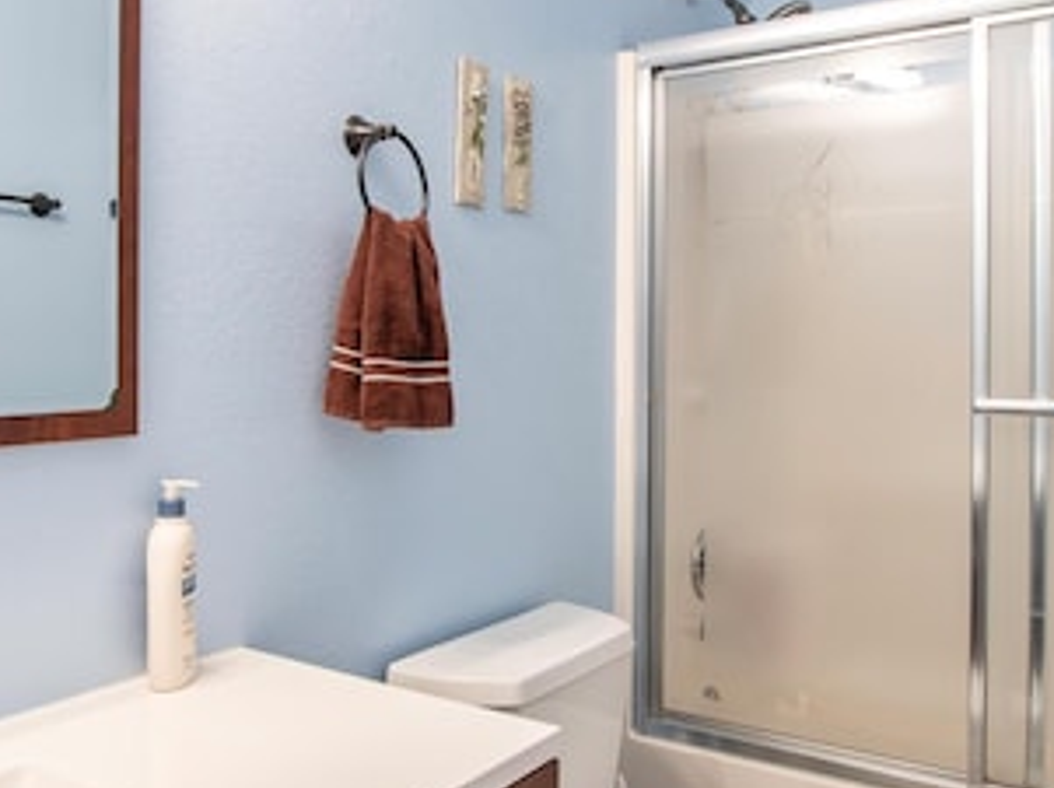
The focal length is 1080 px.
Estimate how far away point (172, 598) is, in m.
1.18
